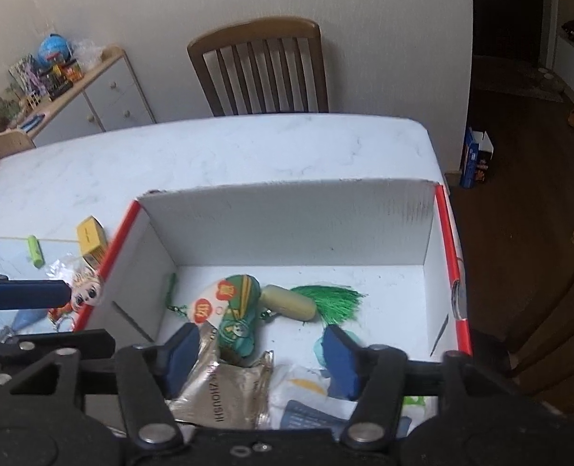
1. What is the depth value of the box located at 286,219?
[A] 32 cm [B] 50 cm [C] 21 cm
A
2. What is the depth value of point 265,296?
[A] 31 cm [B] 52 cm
A
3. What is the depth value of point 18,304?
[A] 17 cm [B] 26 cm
A
